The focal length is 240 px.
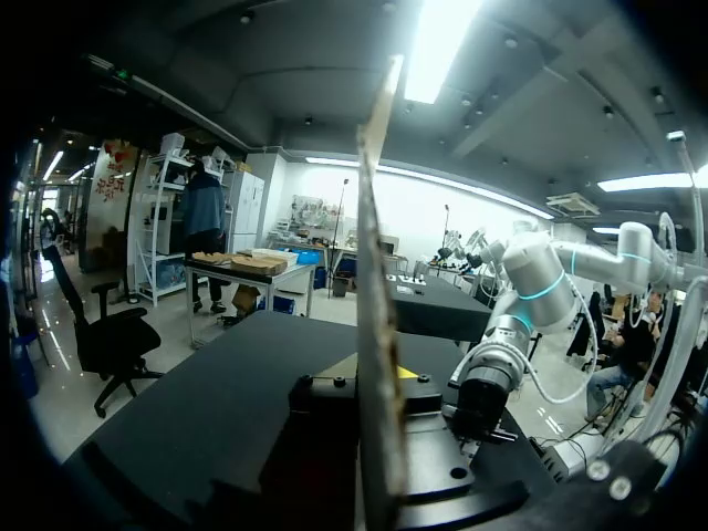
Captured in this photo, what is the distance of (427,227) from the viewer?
4.732 metres

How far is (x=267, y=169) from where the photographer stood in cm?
399.4

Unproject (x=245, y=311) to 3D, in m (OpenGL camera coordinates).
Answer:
(-1.087, -0.344, -1.909)

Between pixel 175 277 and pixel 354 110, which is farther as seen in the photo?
pixel 354 110

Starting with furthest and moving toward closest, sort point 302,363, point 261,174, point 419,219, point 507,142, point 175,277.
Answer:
point 419,219 → point 261,174 → point 507,142 → point 175,277 → point 302,363

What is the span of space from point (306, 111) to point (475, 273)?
4275 millimetres

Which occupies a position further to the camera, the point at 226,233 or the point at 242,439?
the point at 226,233

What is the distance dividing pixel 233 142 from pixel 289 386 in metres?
4.624

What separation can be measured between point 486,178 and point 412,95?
125.20 inches

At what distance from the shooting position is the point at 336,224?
14.806 ft

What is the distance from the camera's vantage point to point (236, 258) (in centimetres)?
141.6

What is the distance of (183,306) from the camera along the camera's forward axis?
208.3 centimetres

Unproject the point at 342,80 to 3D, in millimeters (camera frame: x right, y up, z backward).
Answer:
(-305, 2727, -2419)

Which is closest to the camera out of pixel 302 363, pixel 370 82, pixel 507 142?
pixel 302 363

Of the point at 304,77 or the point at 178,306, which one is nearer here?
the point at 178,306

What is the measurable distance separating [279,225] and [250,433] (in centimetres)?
481.6

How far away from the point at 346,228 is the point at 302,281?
159.1cm

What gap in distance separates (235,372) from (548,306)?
622 millimetres

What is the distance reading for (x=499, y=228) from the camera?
469.0 cm

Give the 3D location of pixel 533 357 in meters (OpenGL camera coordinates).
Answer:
(2.091, -1.038, -2.168)

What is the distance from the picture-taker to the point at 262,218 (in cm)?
408.7

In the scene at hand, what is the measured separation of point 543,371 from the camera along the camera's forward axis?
1.839m

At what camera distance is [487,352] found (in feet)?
1.037
